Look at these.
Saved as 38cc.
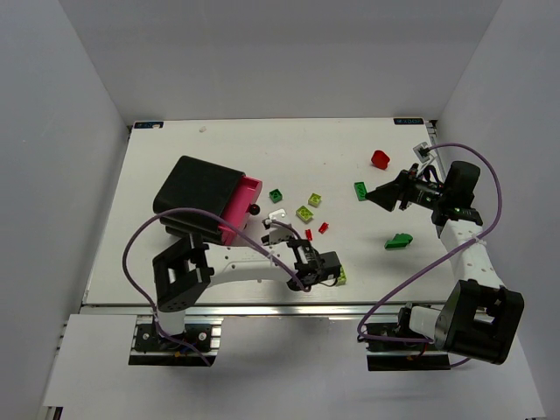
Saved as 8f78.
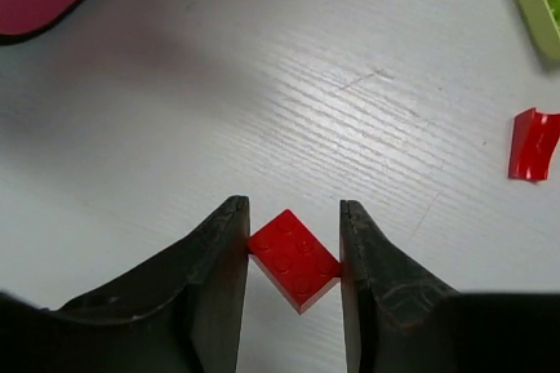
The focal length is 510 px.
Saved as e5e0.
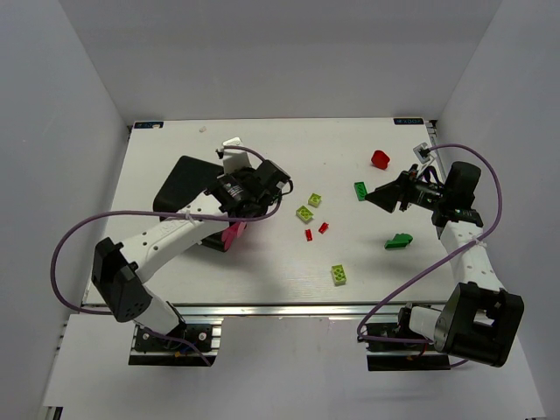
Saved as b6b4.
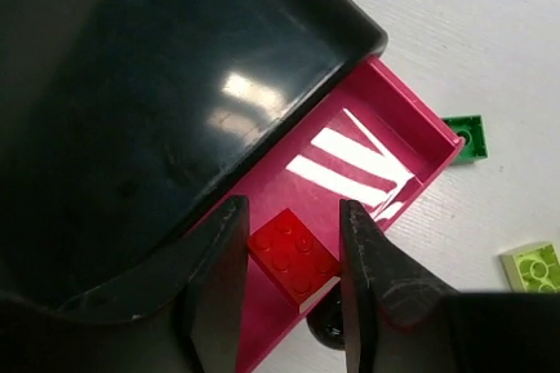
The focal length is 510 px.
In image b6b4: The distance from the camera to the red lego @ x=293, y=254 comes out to 13.5 centimetres.
